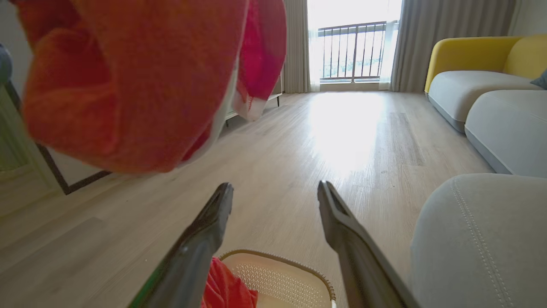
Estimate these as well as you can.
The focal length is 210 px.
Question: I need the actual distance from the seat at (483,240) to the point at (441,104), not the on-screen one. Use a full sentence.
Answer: A straight line from the seat at (483,240) to the point at (441,104) would be 1.89 m long.

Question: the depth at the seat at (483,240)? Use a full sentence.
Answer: Seen from the camera, the seat at (483,240) lies at a depth of 0.29 m.

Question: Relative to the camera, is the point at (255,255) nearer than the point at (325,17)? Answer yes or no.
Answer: Yes

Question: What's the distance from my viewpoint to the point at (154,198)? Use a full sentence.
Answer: As far as I can tell, the point at (154,198) is 1.07 m from the camera.

